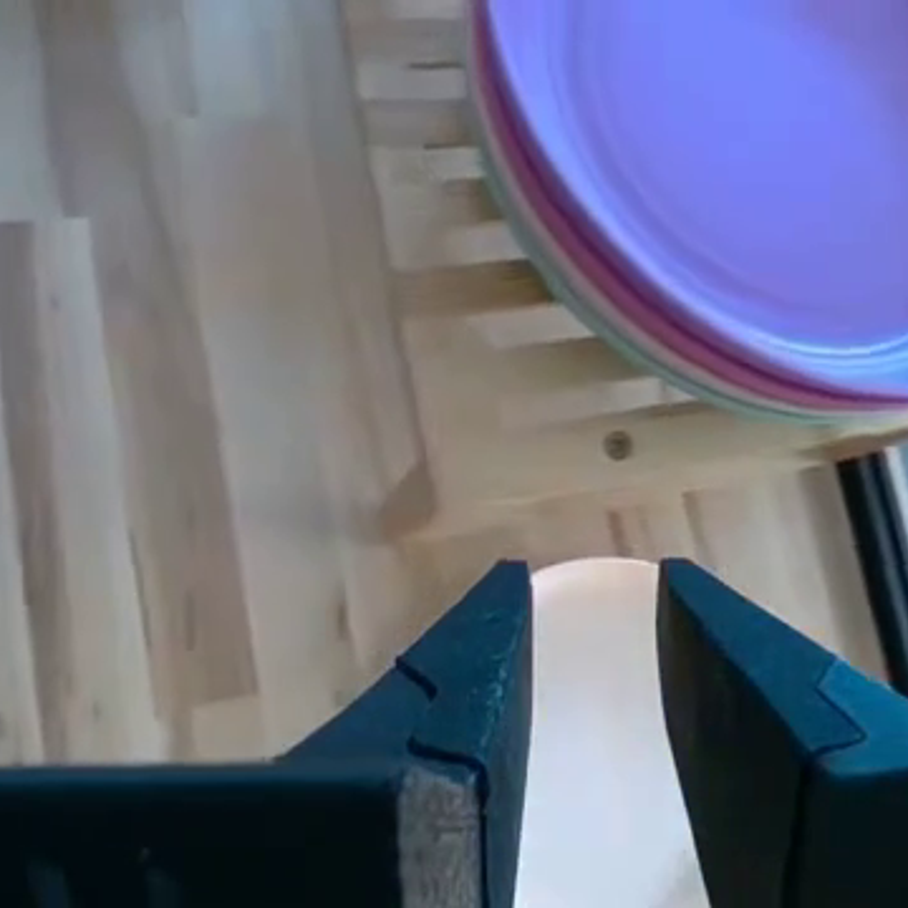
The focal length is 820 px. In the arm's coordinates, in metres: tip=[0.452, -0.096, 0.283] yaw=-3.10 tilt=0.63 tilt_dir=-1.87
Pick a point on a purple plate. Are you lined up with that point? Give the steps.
Purple plate: pixel (818, 162)
Spot straight below the gripper: (399, 630)
Gap right in the image ≈ 0.096 m
Gap up in the image ≈ 0.130 m
Image right, in the arm's axes = (cos(yaw), sin(yaw)) = (cos(-3.10), sin(-3.10)) = (-0.999, -0.042)
Image up, in the arm's axes = (-sin(yaw), cos(yaw)) = (0.042, -0.999)
Move = gap right × image right + gap up × image up = 0.096 × (-0.999, -0.042) + 0.130 × (0.042, -0.999) = (-0.090, -0.134) m
Goal = tip + move = (0.452, -0.096) + (-0.090, -0.134) = (0.362, -0.230) m
Distance to move = √((-0.090)² + (-0.134)²) = 0.161 m
Lined up (within 0.02 m)? 0.161 ≥ 0.02, so no
